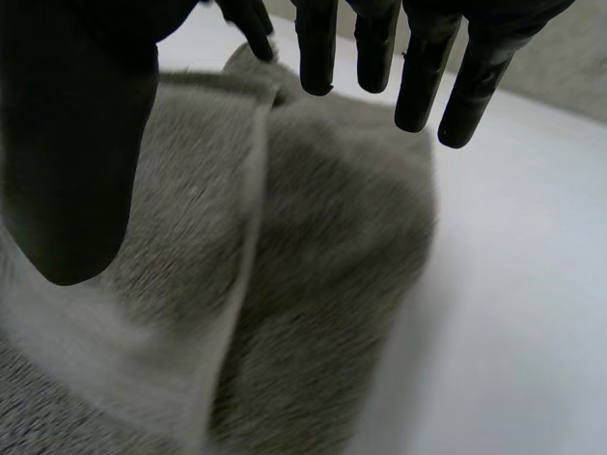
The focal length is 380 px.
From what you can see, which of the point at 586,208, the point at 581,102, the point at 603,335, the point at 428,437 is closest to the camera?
the point at 428,437

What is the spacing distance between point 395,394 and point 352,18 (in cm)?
69.5

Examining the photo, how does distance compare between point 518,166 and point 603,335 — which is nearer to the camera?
point 603,335

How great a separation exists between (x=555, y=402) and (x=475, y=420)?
0.246 feet

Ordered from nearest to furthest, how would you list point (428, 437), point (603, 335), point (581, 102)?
point (428, 437) → point (603, 335) → point (581, 102)

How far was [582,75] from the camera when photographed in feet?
1.854

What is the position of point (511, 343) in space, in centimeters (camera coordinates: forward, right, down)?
(34.7, 19.0, 10.6)

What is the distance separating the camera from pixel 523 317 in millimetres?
364

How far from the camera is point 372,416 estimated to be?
0.299 m

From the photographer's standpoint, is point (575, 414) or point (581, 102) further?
point (581, 102)

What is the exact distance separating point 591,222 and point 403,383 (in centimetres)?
30.8

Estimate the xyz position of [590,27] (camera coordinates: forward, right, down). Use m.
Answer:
(0.538, 0.407, -0.285)

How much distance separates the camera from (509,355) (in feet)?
1.117

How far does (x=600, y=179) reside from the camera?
19.01 inches

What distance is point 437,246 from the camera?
1.346 feet

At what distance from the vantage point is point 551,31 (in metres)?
0.564

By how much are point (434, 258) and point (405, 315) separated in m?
0.078

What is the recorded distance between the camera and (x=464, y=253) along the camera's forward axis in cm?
40.6

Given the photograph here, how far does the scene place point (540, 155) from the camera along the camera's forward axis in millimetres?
503

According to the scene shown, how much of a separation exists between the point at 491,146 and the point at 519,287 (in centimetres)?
21.5

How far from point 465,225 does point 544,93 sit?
33.9cm

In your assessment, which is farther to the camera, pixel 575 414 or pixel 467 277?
pixel 467 277

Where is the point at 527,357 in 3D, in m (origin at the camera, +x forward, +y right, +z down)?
(0.341, 0.201, 0.116)
